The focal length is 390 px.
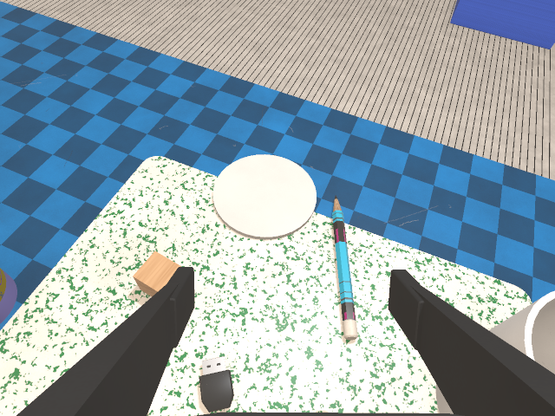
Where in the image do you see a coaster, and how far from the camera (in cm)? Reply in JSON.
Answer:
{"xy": [264, 197], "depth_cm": 32.2}

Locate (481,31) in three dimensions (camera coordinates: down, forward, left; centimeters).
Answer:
(-91.7, 200.3, -106.1)

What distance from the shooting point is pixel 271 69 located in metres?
1.709

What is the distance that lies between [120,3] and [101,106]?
192.7 centimetres

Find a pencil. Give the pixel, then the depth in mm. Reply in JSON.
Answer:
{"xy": [343, 274], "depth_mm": 280}

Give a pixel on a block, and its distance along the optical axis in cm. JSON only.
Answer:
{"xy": [154, 273], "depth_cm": 25.7}

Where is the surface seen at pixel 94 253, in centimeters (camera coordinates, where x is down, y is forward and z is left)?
(3.4, 28.7, 13.7)

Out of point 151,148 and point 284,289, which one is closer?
point 284,289

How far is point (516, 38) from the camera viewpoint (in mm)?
1960

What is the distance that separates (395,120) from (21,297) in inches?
59.53

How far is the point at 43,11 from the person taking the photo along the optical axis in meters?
1.866

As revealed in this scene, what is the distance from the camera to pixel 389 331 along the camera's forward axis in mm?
266

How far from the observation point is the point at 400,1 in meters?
2.137

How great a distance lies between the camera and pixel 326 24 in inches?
76.84

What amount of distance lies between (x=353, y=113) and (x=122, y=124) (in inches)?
52.12

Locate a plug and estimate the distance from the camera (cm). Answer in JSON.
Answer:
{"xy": [216, 385], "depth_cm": 23.3}

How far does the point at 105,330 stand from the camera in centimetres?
25.5

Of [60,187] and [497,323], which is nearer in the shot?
[497,323]

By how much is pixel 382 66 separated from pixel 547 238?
1626 millimetres

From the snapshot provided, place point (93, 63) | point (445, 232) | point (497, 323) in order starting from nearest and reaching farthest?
point (497, 323) < point (445, 232) < point (93, 63)

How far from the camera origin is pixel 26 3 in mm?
1897
